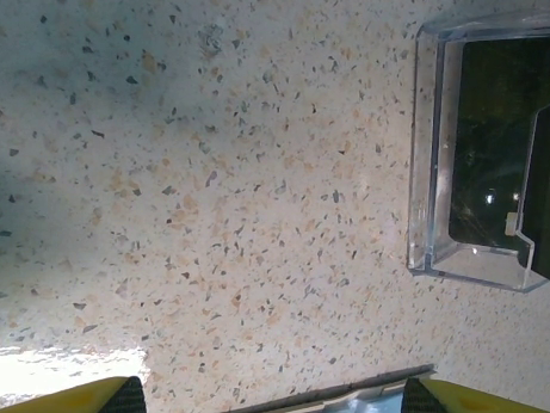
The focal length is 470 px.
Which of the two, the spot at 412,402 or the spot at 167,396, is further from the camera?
the spot at 167,396
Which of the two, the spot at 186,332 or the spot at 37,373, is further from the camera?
the spot at 186,332
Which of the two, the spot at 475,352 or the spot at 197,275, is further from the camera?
the spot at 475,352
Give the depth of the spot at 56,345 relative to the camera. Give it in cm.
11.6 centimeters
